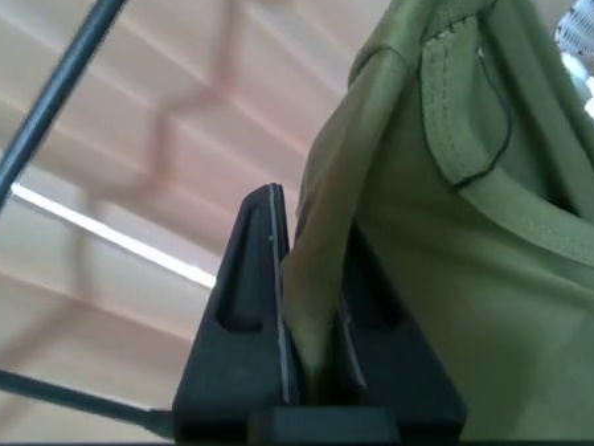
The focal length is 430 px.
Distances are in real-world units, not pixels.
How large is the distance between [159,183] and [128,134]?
94 millimetres

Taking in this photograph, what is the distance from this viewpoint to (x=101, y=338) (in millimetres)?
643

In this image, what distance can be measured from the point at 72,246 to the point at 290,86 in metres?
0.41

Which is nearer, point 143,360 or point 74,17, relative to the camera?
point 74,17

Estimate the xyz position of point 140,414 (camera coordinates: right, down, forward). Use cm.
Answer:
(-18.3, 22.4, 49.0)

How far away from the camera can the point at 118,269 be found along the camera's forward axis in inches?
23.67

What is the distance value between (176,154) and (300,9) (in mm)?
314

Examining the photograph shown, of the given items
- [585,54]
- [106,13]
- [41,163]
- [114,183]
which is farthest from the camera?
[585,54]

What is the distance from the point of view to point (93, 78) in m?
0.53

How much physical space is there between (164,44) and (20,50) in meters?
0.19

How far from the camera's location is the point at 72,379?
0.59 metres

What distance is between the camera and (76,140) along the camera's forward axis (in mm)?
569

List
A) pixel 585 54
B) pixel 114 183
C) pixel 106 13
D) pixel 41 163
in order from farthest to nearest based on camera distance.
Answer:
pixel 585 54 → pixel 114 183 → pixel 41 163 → pixel 106 13

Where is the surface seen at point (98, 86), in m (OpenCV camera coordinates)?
(-0.258, -0.177, 0.537)

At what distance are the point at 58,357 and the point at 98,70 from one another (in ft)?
1.32

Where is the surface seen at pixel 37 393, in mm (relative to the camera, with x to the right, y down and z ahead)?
(-263, 173, 414)

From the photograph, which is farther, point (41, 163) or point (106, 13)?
point (41, 163)

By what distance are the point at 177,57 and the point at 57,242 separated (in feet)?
1.03

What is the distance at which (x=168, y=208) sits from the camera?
0.66 meters

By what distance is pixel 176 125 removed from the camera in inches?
23.43

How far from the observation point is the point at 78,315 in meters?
0.63

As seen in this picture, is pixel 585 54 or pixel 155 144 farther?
pixel 585 54

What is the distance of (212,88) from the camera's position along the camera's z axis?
0.67m
